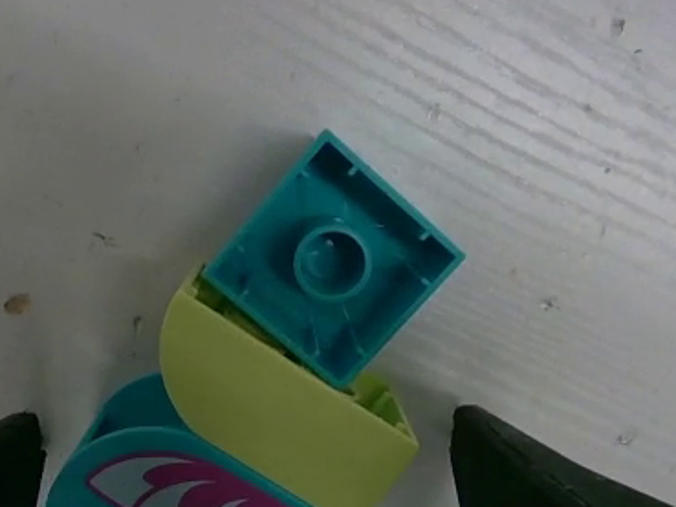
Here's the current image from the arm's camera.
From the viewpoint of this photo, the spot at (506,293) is 0.15 meters away.
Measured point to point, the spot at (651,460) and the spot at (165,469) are 0.10 meters apart.
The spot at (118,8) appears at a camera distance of 0.13 meters.
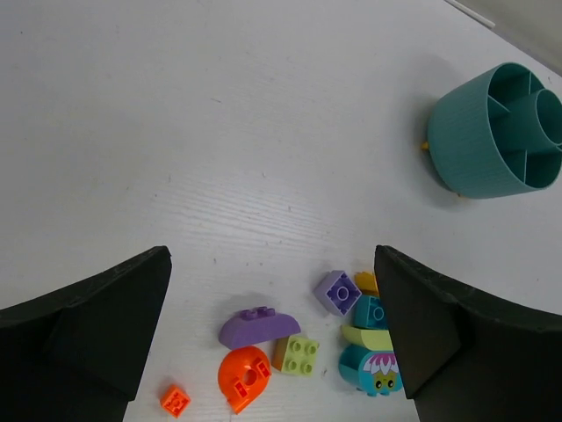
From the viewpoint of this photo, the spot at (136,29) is 0.30 meters away.
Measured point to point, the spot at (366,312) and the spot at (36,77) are 0.35 meters apart.
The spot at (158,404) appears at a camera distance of 0.27 meters.
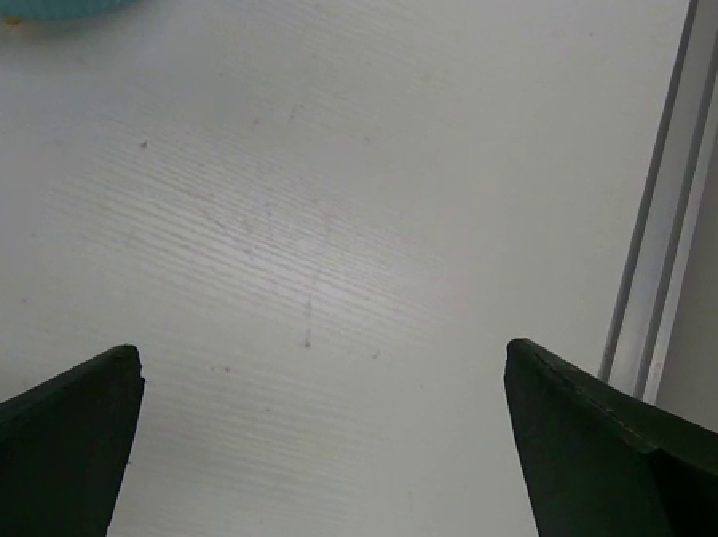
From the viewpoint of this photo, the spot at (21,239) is 0.27 meters away.
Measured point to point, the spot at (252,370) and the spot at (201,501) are 0.07 meters apart.
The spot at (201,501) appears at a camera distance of 0.29 meters.
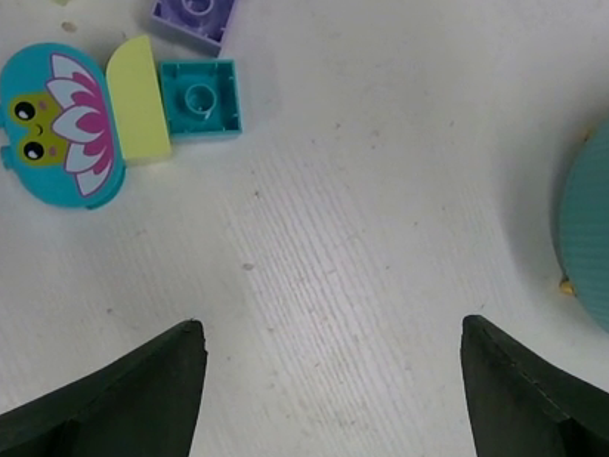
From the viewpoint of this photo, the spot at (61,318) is 0.26 meters away.
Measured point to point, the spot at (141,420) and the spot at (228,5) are 0.21 meters apart.
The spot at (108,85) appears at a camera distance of 0.24 meters.
